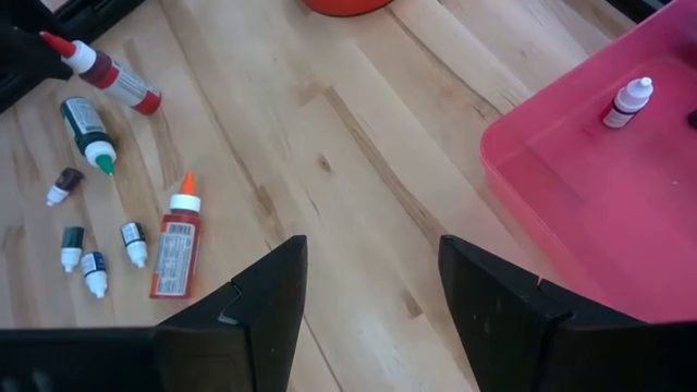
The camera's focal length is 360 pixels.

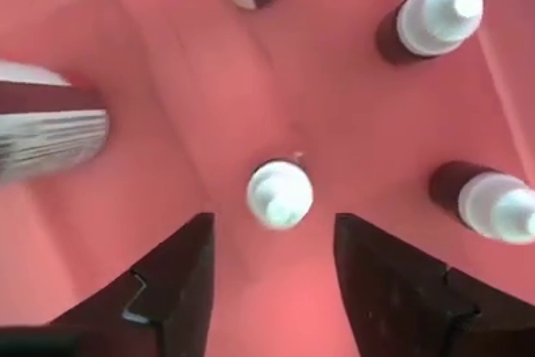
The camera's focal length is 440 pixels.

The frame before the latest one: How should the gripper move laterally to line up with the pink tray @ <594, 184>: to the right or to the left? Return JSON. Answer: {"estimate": "right"}
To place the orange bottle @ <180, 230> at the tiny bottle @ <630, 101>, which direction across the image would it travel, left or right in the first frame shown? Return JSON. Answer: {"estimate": "right"}
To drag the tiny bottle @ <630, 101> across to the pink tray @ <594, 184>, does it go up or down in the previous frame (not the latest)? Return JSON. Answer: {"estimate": "down"}
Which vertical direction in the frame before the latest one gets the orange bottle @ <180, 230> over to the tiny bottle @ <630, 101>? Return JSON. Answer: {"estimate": "up"}
